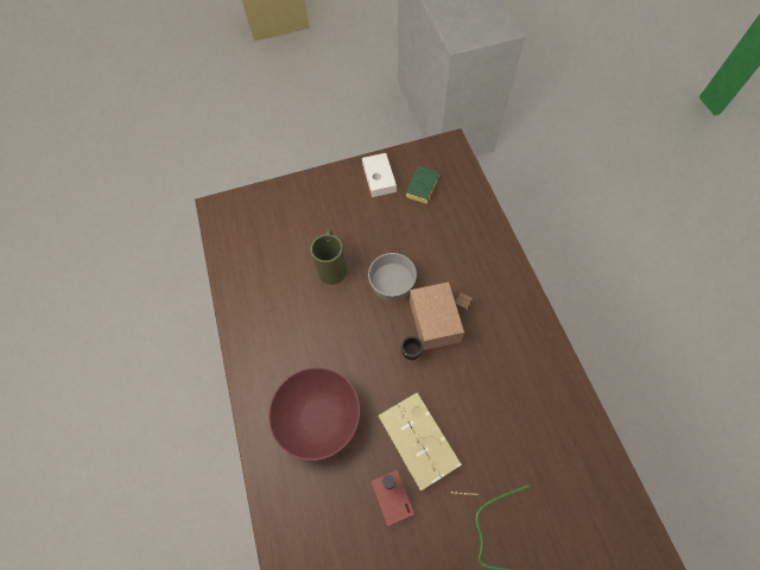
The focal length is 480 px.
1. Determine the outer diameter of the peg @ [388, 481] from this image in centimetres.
2.3
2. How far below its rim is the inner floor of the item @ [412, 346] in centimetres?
3.3
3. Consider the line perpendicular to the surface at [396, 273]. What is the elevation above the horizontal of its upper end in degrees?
90
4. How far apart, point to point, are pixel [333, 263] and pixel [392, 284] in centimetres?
15.9
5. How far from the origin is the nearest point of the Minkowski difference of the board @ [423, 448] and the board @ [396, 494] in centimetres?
1.9
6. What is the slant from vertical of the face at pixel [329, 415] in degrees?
90
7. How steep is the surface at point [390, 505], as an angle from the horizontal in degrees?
0
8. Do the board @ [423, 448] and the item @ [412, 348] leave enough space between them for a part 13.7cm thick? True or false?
false
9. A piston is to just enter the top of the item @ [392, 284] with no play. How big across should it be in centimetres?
10.3
